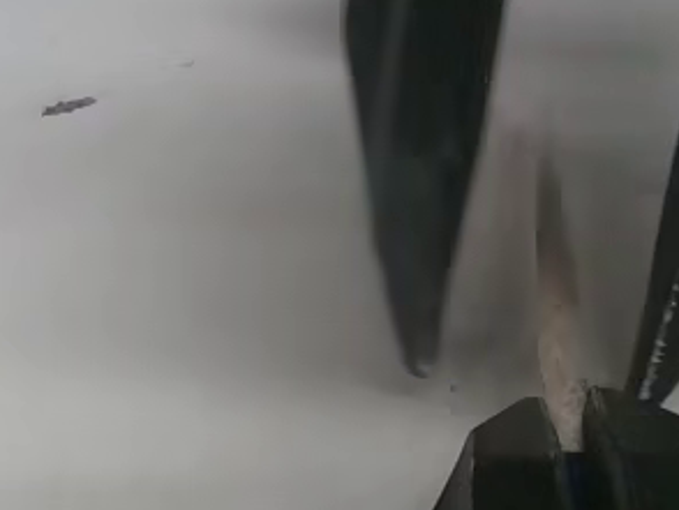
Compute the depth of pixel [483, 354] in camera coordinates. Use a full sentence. From the viewpoint of this photo, pixel [483, 354] is 4in away.
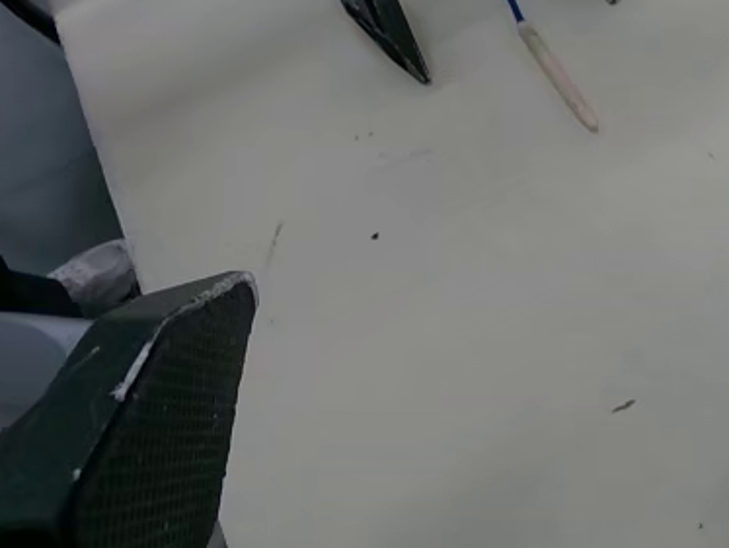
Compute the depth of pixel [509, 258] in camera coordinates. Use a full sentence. From the viewpoint of this photo, pixel [509, 258] is 8in away.
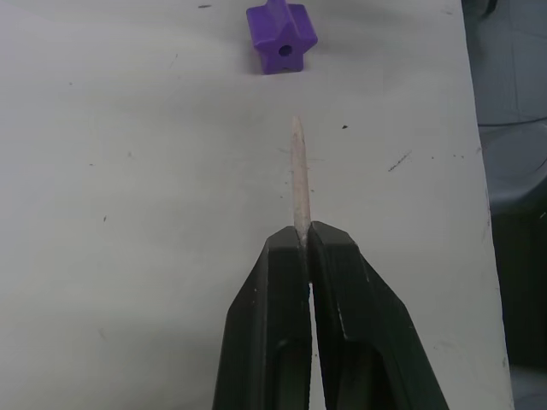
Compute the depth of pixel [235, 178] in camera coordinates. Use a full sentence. From the viewpoint of this photo, pixel [235, 178] is 6in away.
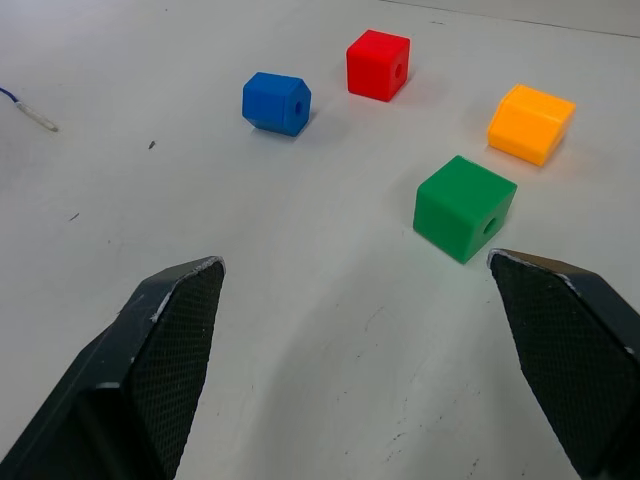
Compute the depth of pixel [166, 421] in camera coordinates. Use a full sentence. From the viewpoint of this photo, pixel [166, 421] is 3in away.
